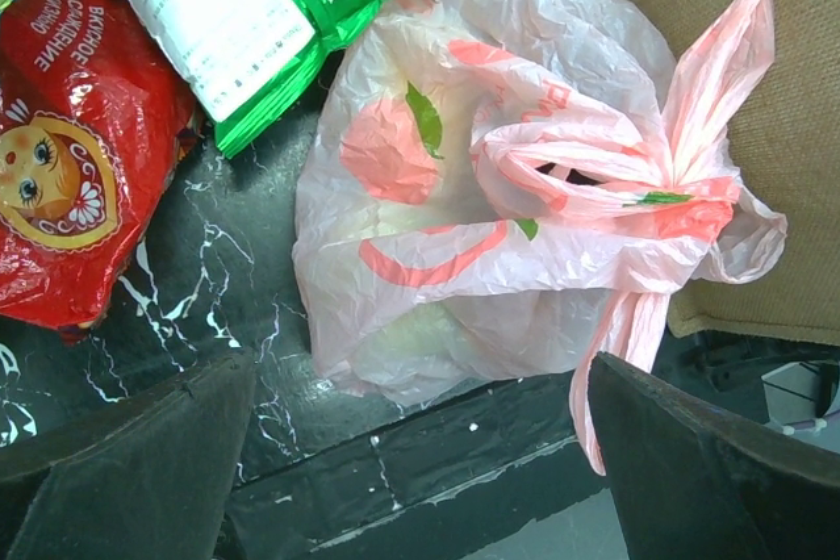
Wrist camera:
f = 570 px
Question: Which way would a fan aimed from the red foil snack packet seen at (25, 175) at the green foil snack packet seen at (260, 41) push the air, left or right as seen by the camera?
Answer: right

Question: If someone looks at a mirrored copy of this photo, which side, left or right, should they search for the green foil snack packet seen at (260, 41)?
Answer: right

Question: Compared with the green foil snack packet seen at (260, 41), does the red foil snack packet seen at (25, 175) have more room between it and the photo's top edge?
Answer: yes

